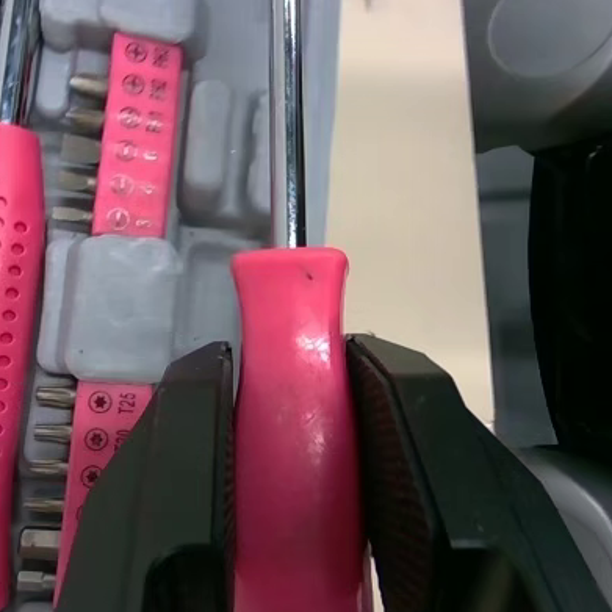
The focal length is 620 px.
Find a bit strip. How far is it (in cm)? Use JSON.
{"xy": [126, 149], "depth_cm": 13.5}
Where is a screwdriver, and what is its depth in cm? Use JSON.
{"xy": [287, 309], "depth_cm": 8.7}
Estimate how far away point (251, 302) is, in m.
0.088
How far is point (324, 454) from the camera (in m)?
0.082
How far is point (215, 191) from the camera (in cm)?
14.0
